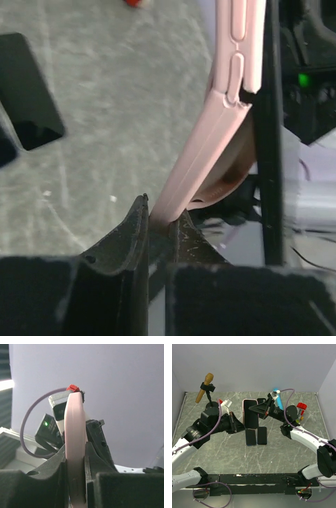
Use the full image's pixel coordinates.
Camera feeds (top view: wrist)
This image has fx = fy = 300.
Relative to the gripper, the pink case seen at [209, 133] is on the right.
